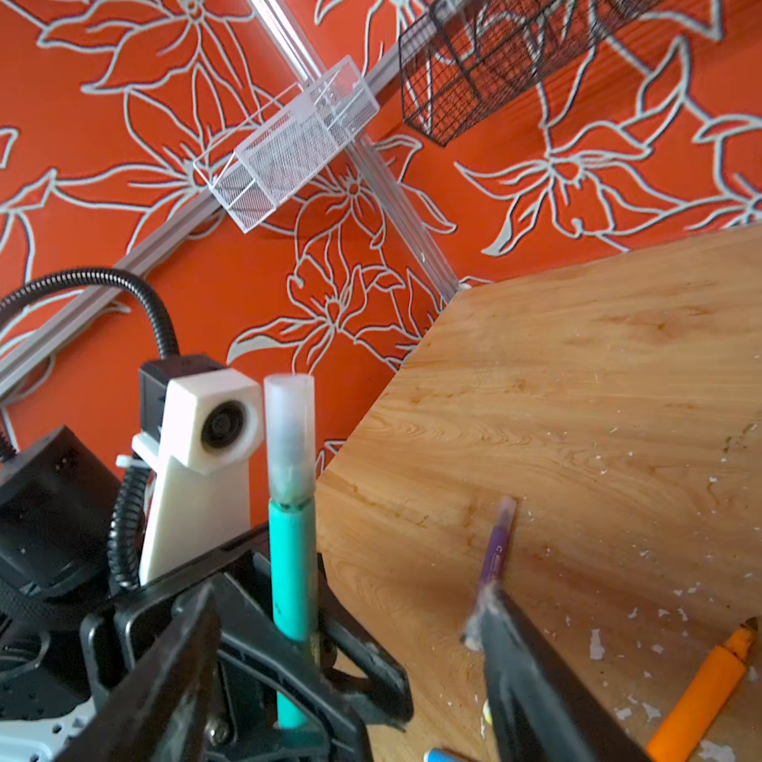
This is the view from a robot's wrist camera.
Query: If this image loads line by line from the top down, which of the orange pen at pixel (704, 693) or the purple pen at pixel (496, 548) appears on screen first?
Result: The purple pen
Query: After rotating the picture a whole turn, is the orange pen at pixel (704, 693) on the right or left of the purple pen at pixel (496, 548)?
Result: Right
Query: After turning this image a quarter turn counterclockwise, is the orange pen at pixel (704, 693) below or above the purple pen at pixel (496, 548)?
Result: Above
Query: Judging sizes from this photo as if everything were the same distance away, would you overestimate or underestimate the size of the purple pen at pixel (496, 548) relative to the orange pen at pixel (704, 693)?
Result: Underestimate
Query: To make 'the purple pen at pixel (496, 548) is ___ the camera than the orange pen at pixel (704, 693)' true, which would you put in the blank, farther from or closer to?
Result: Farther from
